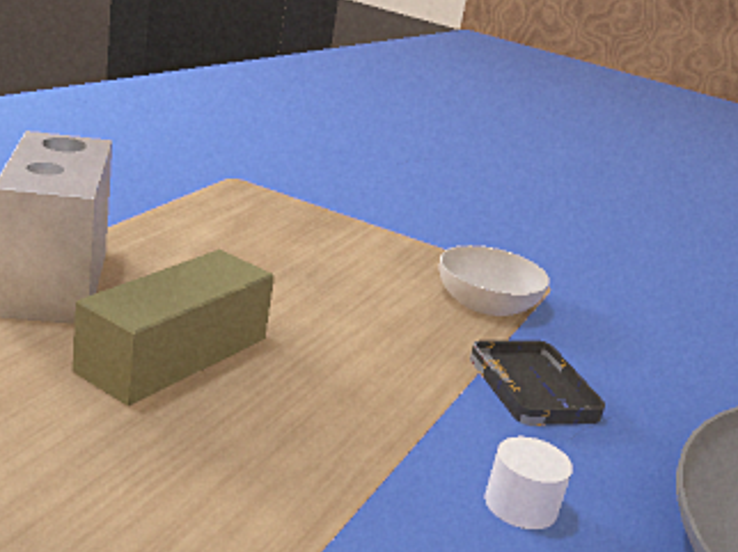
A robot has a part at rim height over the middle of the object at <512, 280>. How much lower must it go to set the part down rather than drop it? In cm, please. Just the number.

2

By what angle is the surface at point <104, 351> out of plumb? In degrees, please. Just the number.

0

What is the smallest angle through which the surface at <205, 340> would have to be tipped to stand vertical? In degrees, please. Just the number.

0

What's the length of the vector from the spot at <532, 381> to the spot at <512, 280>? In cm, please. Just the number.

13

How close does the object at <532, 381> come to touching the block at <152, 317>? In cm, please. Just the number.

13

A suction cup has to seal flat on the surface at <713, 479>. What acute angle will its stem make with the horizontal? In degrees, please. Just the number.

62

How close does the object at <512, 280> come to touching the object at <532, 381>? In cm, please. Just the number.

4

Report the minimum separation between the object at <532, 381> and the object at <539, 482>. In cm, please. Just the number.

6

